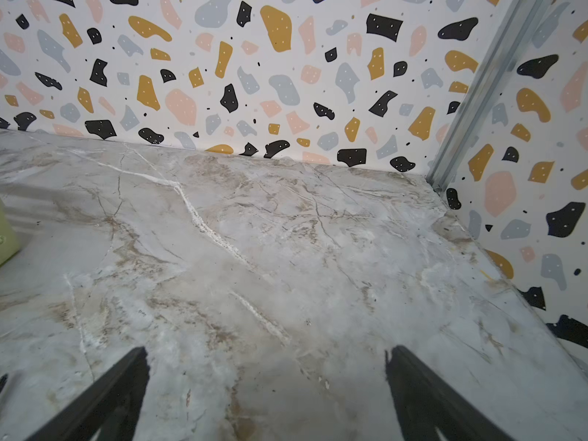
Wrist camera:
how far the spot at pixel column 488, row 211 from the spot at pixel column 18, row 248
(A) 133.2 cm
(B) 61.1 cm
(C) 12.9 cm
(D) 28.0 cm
B
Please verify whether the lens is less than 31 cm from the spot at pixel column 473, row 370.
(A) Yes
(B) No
A
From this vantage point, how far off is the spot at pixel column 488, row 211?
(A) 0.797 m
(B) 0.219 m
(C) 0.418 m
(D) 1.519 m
C
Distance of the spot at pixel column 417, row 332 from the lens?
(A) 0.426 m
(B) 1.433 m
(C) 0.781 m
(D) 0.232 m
D
